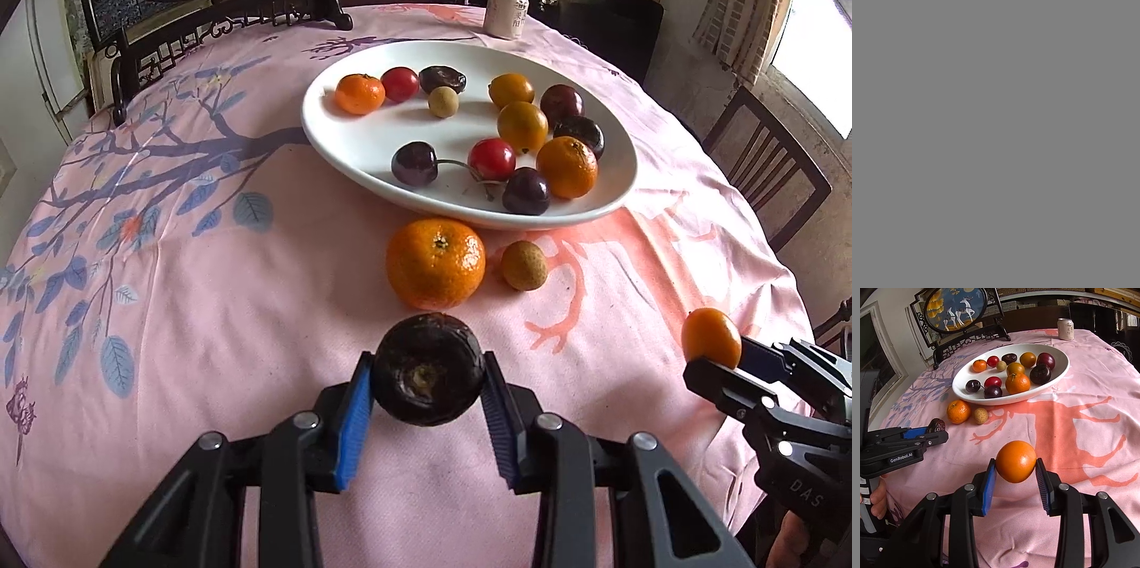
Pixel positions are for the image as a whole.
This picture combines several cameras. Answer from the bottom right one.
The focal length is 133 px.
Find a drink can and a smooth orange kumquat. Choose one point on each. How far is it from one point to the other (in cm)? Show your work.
Drink can: pixel (1066, 329), depth: about 37.3 cm
Smooth orange kumquat: pixel (1016, 461), depth: about 10.7 cm
Difference in the image plane: about 44.4 cm
Depth difference = 37.3 - 10.7 = 26.6 cm
Distance = sqrt(difference in the image plane^2 + depth difference^2) = sqrt(44.4^2 + 26.6^2) = 51.8 cm
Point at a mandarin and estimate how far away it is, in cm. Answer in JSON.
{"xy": [958, 411], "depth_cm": 20.0}
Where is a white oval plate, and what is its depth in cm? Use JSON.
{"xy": [1062, 370], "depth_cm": 21.8}
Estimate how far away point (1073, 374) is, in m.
0.24
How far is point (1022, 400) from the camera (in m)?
0.20
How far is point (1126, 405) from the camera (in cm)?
16.5
